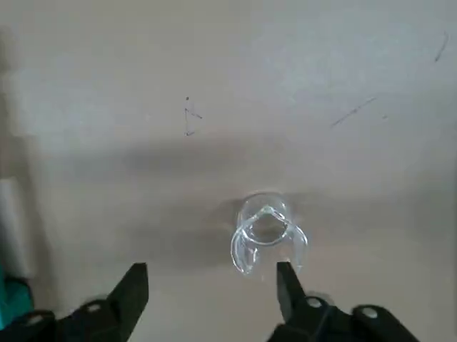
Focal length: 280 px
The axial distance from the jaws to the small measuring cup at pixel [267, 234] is 8.3 cm.
